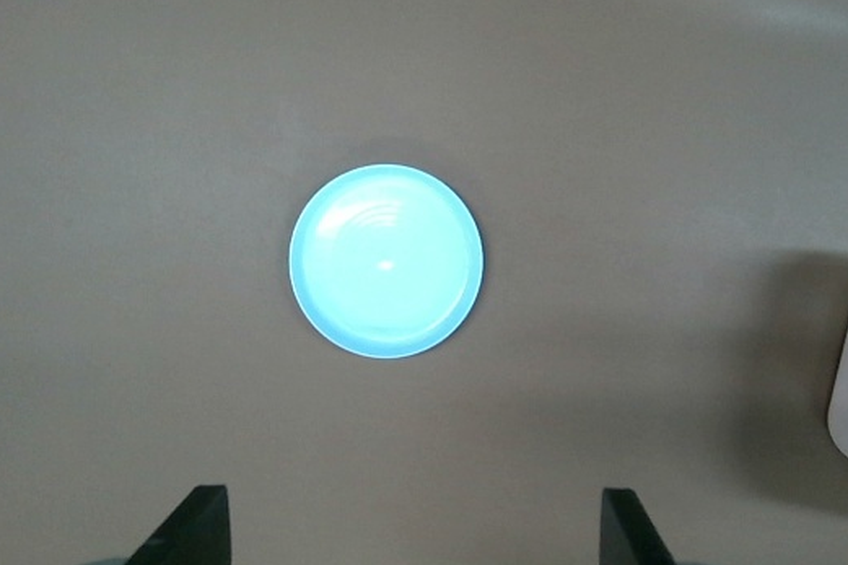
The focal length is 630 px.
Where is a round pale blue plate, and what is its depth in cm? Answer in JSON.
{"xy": [386, 245], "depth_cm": 61.3}
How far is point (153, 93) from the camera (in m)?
0.61
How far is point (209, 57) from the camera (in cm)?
61.1
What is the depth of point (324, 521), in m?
0.63
